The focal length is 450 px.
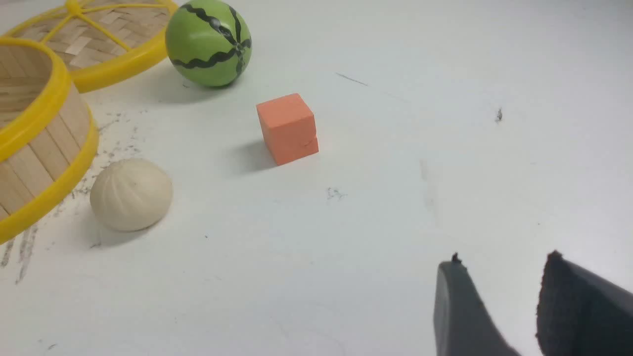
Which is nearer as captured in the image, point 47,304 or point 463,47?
point 47,304

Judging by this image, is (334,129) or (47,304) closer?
(47,304)

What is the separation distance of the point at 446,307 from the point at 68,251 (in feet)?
0.94

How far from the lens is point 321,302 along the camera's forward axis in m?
0.25

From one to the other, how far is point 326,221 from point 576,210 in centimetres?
15.8

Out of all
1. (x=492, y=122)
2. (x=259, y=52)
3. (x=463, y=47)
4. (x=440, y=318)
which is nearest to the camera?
(x=440, y=318)

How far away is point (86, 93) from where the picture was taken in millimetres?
450

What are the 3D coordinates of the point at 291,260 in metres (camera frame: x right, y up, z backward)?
(-0.021, -0.046, -0.277)

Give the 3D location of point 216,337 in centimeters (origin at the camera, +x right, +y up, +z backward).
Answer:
(-6.0, -8.3, -24.5)

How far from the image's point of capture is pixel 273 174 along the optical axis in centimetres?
33.6

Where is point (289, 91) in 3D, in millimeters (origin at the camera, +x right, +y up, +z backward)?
(-34, 88, -417)

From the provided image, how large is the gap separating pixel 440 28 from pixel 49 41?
41.0cm

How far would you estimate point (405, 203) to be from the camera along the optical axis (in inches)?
11.88

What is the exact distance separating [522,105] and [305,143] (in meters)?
0.18

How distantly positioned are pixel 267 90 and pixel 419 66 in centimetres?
14.5

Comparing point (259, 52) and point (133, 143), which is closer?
point (133, 143)

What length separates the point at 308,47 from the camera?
0.47 meters

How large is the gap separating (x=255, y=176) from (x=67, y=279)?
138 millimetres

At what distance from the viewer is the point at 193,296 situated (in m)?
0.27

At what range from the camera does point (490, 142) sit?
1.107ft

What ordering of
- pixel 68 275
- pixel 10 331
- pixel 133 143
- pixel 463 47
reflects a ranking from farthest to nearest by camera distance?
1. pixel 463 47
2. pixel 133 143
3. pixel 68 275
4. pixel 10 331

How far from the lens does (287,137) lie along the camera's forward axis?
32.7cm

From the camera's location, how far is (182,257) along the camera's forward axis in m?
0.29
